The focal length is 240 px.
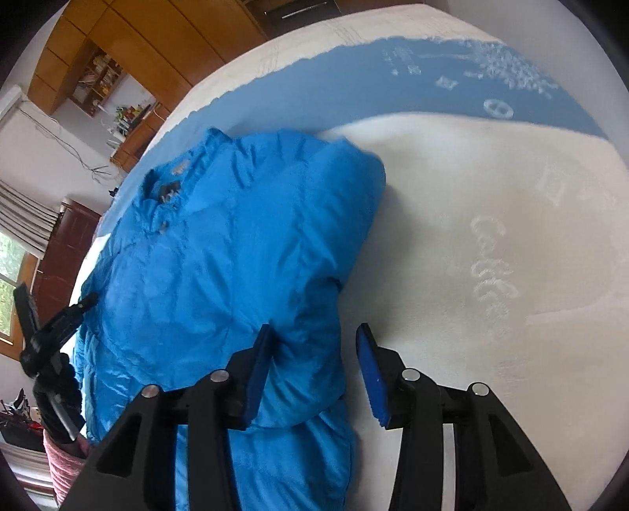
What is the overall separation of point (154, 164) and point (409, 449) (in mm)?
560

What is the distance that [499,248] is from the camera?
0.339ft

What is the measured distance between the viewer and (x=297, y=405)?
9.3cm

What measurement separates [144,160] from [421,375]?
0.689 meters

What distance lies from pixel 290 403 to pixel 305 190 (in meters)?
0.098

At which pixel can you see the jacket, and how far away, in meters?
[220,244], 0.148 meters

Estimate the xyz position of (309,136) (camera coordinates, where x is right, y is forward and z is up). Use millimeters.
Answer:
(-3, 165, 99)

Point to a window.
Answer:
(12, 283)

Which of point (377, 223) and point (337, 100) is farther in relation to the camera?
point (337, 100)

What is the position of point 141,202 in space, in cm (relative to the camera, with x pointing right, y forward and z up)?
(-22.9, 25.3, 8.6)

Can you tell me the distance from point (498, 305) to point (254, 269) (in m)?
0.127

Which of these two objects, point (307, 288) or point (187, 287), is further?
point (187, 287)

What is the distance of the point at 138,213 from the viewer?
254 millimetres

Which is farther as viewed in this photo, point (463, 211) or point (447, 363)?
point (463, 211)

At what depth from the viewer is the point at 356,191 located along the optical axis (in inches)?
4.26

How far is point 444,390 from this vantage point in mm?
70

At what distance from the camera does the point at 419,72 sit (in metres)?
0.183

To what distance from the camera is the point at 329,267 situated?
10.2 cm

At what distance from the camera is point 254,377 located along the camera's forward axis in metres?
0.079
